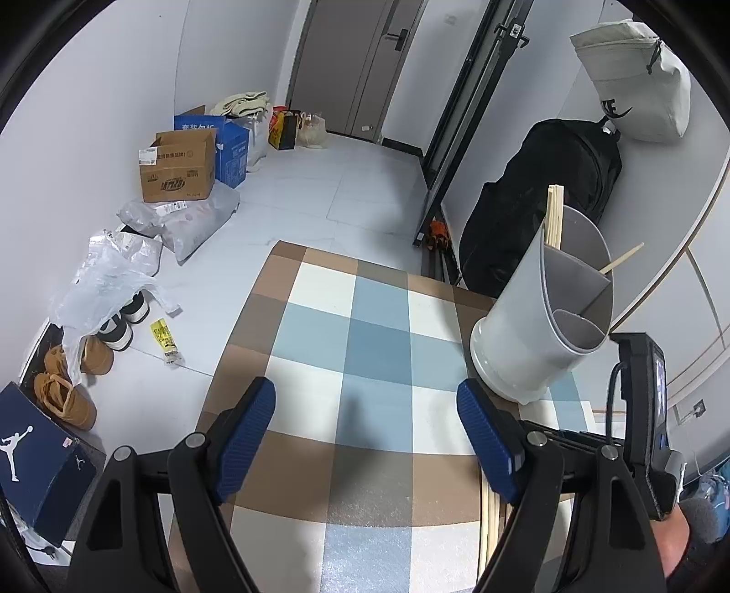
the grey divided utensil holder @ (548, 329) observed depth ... 18.7 cm.
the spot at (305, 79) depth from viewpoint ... 167.6 cm.
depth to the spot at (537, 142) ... 40.1 cm.
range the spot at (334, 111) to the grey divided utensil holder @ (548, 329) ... 244.1 cm.
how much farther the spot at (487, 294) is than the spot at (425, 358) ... 27.4 cm.
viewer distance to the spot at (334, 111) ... 190.9 cm.
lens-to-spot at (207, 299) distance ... 72.1 cm.
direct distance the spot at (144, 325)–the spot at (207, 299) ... 20.8 cm.
